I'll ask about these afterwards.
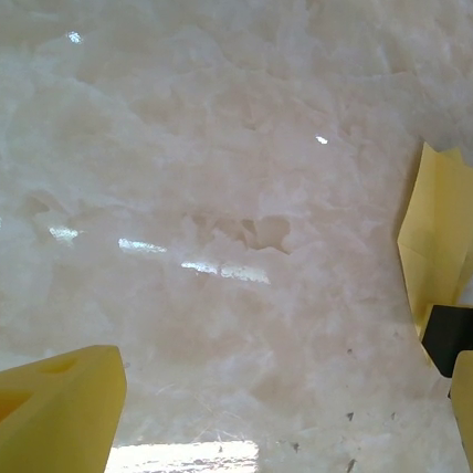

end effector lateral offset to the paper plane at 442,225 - 143 mm to the right.
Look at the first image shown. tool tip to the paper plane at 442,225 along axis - 290 mm.
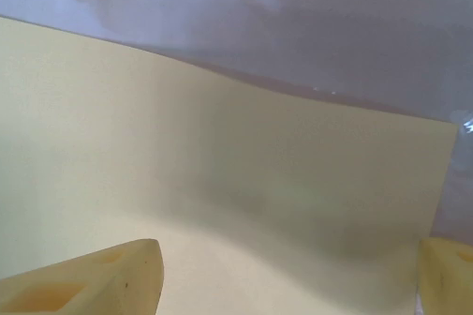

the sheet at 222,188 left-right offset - 19 mm to the left.
